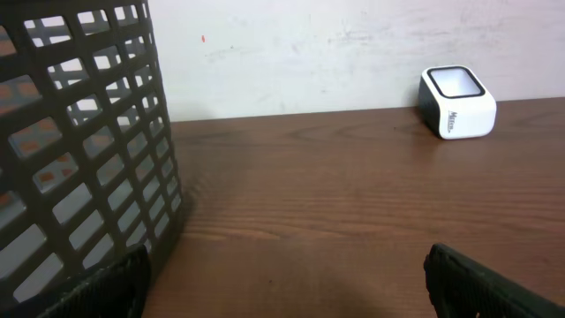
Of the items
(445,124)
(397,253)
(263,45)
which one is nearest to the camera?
(397,253)

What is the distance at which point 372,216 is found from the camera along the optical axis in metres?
0.34

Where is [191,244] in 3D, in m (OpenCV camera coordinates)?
(-0.108, 0.098, 0.330)

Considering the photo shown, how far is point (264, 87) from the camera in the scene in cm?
59.8

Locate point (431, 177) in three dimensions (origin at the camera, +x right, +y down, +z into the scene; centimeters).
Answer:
(20.0, 2.4, 39.1)

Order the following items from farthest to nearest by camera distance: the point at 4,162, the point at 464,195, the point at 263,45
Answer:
1. the point at 263,45
2. the point at 464,195
3. the point at 4,162

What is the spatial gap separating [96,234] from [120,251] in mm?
33

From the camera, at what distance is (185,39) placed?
0.56 metres

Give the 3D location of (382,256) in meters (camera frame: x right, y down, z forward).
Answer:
(0.099, 0.098, 0.289)

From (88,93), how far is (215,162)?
1.006 feet

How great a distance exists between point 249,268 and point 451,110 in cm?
38.6

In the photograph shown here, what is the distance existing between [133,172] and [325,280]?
196 mm

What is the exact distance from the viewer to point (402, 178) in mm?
395

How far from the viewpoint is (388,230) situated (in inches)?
12.52

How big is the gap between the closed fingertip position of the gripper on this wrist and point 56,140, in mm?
148

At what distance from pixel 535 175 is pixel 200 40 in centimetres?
58.4

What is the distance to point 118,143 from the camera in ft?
0.69

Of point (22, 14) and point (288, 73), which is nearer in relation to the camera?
point (22, 14)

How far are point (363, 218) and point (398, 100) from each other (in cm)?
35.0

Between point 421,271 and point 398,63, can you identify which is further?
point 398,63

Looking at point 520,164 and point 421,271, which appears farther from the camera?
point 520,164

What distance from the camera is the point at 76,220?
0.572ft

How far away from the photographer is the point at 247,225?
13.63 inches

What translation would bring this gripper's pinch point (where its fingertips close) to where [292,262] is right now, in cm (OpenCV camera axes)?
(0.9, 7.2, 19.9)

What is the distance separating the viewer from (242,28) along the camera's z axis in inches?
21.31

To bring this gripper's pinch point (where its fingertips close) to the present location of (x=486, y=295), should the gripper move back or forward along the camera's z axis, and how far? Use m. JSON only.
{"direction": "back", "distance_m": 0.031}

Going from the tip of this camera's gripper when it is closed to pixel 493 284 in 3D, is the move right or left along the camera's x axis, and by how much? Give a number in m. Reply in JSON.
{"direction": "right", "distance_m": 0.049}
